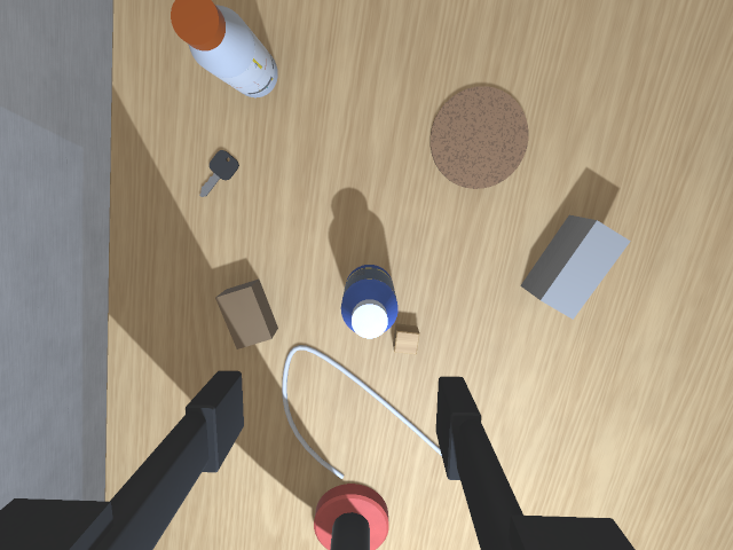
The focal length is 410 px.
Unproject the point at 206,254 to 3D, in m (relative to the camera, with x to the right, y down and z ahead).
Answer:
(-0.168, -0.021, 0.430)

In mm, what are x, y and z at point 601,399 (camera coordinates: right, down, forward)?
(268, 142, 467)

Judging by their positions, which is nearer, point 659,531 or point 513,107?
point 513,107

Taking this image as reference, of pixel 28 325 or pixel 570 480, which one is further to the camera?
pixel 28 325

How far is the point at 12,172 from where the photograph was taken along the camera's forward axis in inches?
22.48

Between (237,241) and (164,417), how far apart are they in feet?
0.752

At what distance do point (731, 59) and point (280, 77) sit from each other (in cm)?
42.4

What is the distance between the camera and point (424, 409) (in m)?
0.472

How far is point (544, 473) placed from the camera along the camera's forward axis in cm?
49.1

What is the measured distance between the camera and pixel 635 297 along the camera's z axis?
439 millimetres

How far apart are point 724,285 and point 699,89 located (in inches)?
7.99

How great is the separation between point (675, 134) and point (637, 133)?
37 millimetres

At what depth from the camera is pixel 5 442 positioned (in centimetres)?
63.6

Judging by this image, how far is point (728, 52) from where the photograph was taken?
0.383 m

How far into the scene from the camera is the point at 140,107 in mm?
397

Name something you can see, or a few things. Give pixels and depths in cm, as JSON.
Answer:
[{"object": "cube", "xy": [406, 338], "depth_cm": 42.6}, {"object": "coaster", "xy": [479, 138], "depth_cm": 39.8}, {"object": "key", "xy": [220, 170], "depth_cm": 40.6}, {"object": "block", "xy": [247, 314], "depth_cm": 41.3}, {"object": "bottle", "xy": [369, 301], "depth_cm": 33.9}]

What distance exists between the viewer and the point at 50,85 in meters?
0.614

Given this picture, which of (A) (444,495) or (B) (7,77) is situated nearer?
(A) (444,495)
